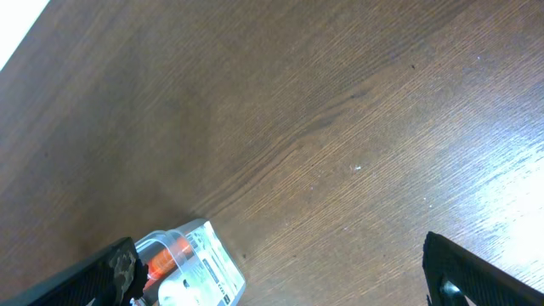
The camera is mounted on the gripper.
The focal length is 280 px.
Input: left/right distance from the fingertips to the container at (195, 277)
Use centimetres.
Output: 8 left
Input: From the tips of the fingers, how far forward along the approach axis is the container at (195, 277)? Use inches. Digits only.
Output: 5
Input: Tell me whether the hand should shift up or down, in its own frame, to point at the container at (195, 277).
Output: down
